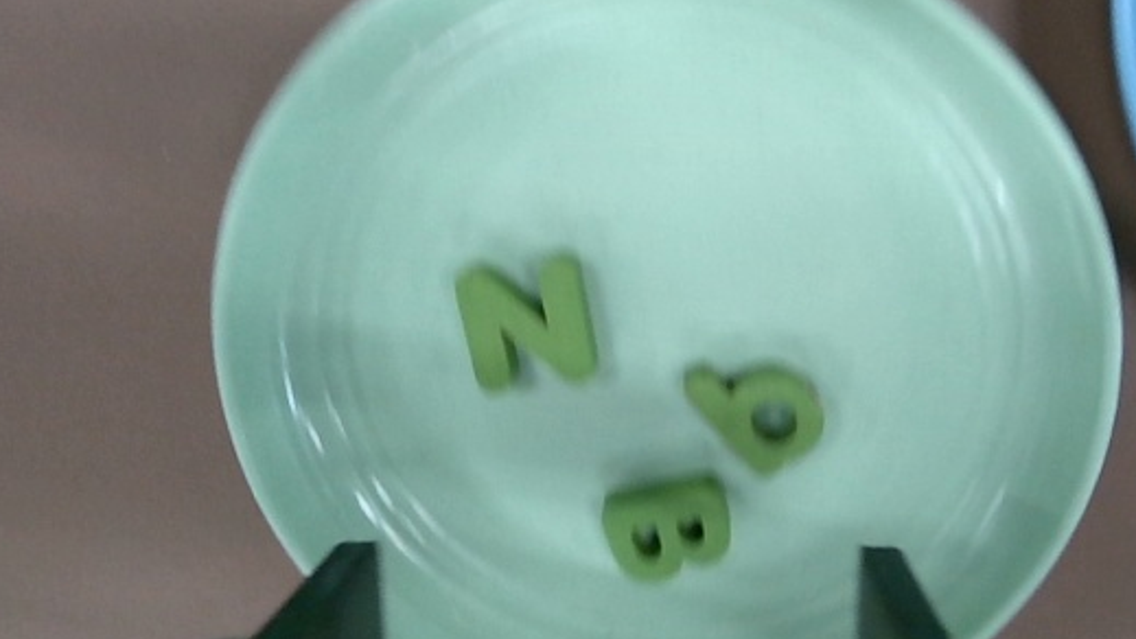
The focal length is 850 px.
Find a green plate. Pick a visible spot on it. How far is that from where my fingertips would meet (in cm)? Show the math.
Where the fingertips would meet: at (619, 596), depth ≈ 16.4 cm
Green plate: at (406, 71), depth ≈ 18.4 cm
Ahead = object depth - fingertip depth = 18.4 - 16.4 = 2.0 cm
Right of the fingertips ≈ -4.7 cm
Down from the fingertips ≈ -10.7 cm
Distance = √(ahead² + right² + down²) = √(2.0² + (-4.7)² + (-10.7)²) = 11.9 cm
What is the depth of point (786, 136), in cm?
19.0
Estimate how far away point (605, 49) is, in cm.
18.6
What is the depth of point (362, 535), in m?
0.21
